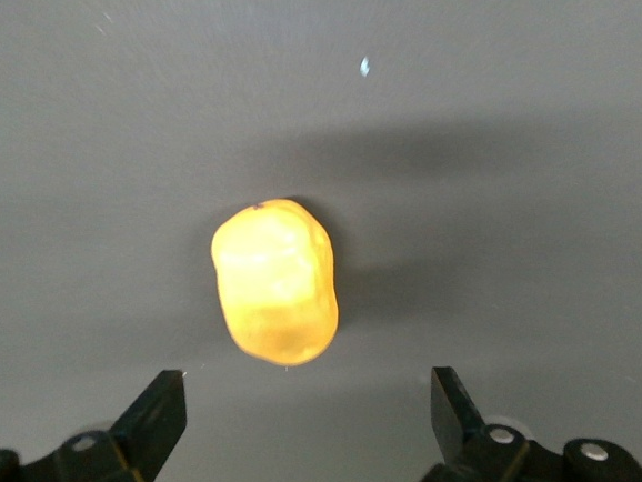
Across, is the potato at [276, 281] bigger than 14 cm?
No.
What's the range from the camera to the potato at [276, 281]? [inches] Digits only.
8
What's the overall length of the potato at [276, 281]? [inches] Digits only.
3
